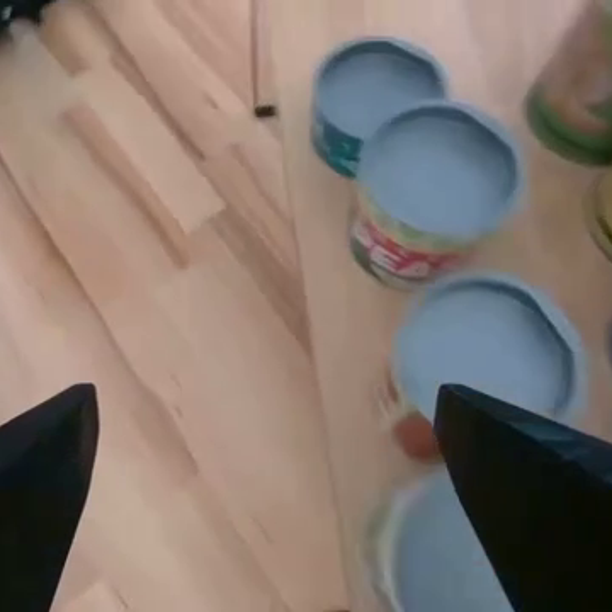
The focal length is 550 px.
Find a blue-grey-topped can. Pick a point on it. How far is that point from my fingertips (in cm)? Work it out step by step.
Where the fingertips would meet: at (279, 405), depth ≈ 10.9 cm
Blue-grey-topped can: at (381, 75), depth ≈ 27.3 cm
Forward = object depth − fingertip depth = 27.3 − 10.9 = 16.4 cm
Right of the fingertips ≈ 6.7 cm
Down from the fingertips ≈ -13.6 cm
Straight-line distance = √(forward² + right² + down²) = √(16.4² + 6.7² + (-13.6)²) = 22.3 cm
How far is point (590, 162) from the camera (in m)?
0.27
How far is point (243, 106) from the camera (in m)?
0.49
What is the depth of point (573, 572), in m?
0.07
